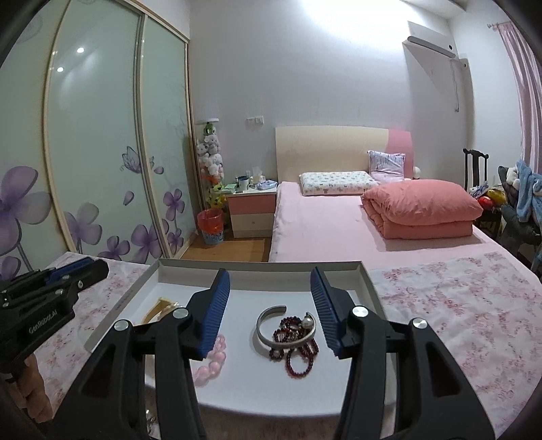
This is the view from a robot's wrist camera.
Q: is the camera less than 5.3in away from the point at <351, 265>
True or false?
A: false
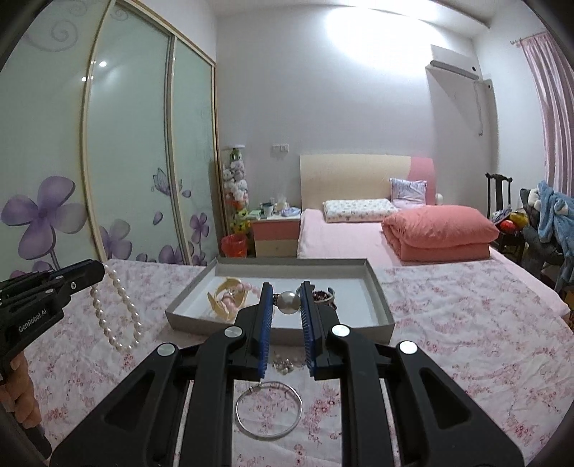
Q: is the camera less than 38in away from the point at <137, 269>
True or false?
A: true
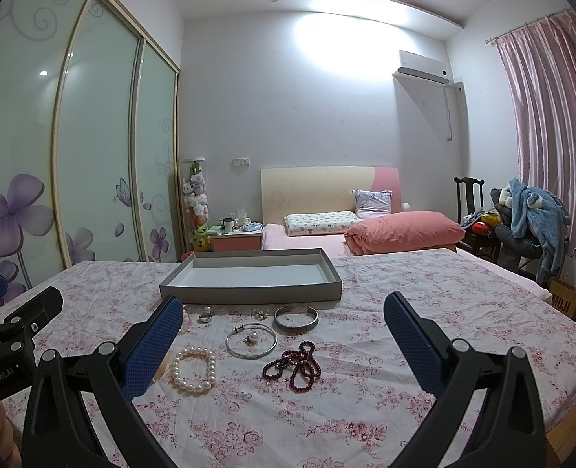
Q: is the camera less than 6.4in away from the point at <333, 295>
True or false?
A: false
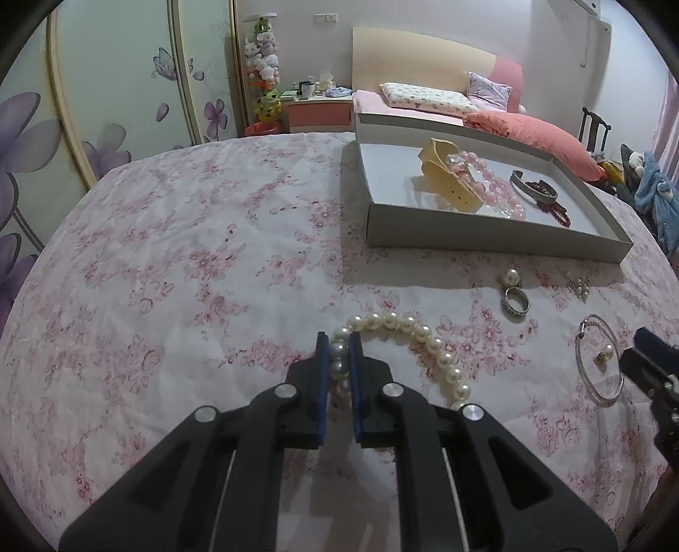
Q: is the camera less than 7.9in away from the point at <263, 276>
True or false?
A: true
